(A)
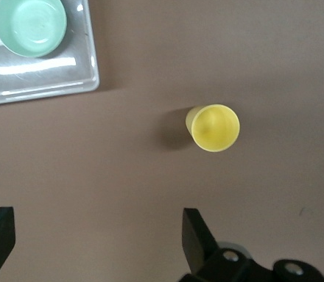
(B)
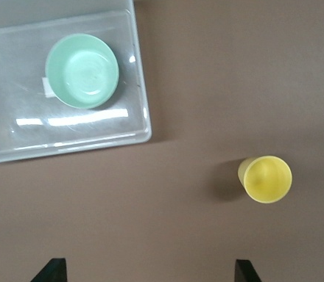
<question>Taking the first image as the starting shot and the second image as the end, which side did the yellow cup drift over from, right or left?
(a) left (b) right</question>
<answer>a</answer>
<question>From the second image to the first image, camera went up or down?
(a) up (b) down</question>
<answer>b</answer>
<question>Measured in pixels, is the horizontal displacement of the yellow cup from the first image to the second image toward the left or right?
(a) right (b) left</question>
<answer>a</answer>
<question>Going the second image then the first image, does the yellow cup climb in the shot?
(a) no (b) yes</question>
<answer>b</answer>
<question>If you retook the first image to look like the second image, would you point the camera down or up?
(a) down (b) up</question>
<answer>b</answer>
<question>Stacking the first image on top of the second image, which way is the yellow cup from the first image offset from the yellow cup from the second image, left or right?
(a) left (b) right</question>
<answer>a</answer>
